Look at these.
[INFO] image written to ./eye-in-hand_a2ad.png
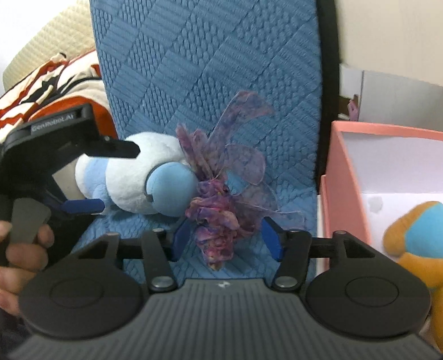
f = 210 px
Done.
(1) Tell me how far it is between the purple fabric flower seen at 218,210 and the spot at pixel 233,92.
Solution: 14.5 cm
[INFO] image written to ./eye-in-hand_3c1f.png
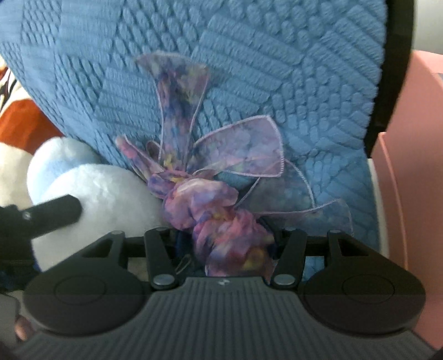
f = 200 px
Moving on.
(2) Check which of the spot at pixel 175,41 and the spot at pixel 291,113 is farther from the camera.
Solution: the spot at pixel 291,113
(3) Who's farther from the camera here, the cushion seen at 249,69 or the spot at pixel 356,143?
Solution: the spot at pixel 356,143
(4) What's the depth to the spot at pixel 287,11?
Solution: 8.1 cm
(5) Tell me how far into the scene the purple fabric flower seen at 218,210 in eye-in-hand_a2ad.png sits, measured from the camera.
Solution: 19.5 cm
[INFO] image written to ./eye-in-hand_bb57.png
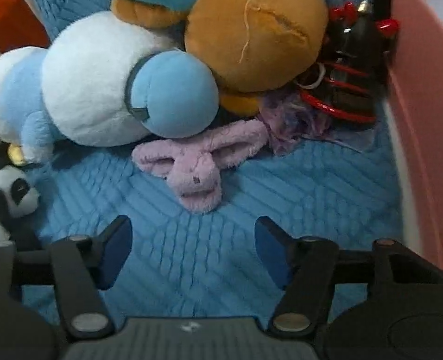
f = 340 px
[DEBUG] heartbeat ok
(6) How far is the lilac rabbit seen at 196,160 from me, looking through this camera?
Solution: 23.8 cm
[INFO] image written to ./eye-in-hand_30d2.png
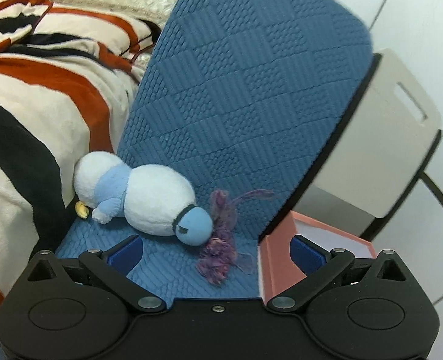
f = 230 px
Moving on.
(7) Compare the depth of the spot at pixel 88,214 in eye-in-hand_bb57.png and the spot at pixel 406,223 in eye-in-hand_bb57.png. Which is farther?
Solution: the spot at pixel 88,214 in eye-in-hand_bb57.png
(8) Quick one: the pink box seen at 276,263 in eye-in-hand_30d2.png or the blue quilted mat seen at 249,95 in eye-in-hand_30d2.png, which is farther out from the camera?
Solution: the pink box
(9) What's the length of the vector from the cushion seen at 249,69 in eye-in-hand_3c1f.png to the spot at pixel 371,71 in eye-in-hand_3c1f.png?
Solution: 8.2 cm
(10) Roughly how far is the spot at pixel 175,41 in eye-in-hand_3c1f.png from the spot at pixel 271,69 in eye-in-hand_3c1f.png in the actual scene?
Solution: 6.3 cm
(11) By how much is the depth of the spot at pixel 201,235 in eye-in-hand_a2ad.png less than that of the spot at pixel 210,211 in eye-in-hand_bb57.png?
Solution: 5.3 cm
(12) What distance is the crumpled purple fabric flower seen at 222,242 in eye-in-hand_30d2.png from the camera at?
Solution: 39.9 cm
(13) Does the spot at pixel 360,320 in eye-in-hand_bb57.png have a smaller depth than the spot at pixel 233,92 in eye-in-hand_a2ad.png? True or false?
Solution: true
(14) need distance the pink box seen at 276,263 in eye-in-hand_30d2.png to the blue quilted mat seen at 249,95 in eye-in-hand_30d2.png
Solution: 33.9 cm
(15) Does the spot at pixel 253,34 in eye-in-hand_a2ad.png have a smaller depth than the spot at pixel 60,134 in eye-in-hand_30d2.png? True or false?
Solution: true
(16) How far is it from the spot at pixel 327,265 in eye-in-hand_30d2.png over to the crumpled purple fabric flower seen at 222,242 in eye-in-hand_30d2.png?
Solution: 32.9 cm
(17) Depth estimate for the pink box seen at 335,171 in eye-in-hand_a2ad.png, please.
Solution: 20.2 cm
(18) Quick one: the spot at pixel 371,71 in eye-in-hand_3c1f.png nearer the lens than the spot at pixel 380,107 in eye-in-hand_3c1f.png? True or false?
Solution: true
